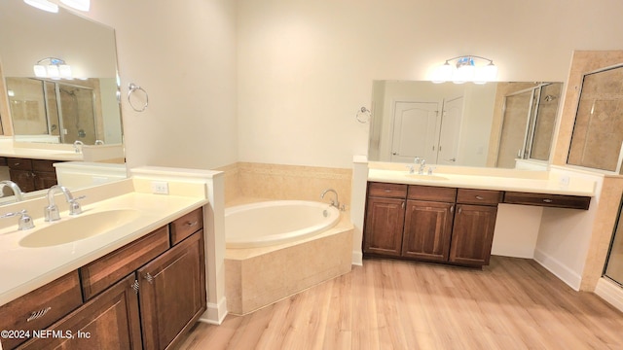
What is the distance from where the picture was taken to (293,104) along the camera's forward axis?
10.2 feet

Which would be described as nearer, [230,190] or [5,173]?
[5,173]

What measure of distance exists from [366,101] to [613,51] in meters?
2.24

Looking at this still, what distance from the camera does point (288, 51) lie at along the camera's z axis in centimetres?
302

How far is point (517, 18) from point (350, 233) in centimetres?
260

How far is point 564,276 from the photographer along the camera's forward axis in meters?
2.50

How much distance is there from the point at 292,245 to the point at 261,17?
2496 mm

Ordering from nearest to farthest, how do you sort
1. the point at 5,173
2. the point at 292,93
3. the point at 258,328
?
1. the point at 5,173
2. the point at 258,328
3. the point at 292,93

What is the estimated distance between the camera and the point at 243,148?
130 inches

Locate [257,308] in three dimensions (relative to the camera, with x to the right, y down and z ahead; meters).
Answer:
(-0.40, 0.99, 2.01)

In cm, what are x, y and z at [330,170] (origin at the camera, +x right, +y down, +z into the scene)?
(22, -5, 316)

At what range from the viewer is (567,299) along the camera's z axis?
2219 millimetres

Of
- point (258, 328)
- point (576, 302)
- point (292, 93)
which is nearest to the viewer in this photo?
point (258, 328)

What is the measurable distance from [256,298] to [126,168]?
1.28 m

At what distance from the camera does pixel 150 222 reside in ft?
4.30

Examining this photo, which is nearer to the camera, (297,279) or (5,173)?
(5,173)

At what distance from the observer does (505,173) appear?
113 inches

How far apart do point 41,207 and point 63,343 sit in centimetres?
75

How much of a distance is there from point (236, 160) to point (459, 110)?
8.39 ft

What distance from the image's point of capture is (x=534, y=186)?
2.46 metres

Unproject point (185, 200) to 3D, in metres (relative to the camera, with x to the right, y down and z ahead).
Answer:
(-0.77, 0.16, 1.66)

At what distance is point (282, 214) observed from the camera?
3.01 metres

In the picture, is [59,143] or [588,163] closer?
[59,143]
